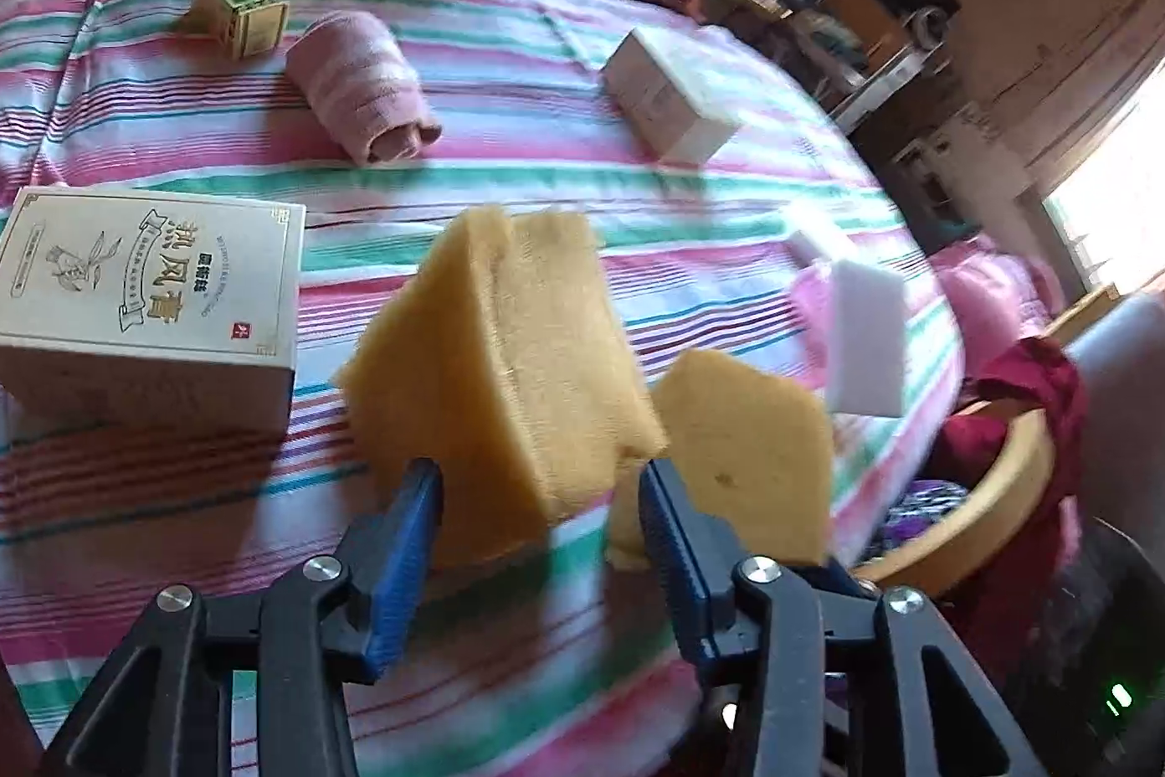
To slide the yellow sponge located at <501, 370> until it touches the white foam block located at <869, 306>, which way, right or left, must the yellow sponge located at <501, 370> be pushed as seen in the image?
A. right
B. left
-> A
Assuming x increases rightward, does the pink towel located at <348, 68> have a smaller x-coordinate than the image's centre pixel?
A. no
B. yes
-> B
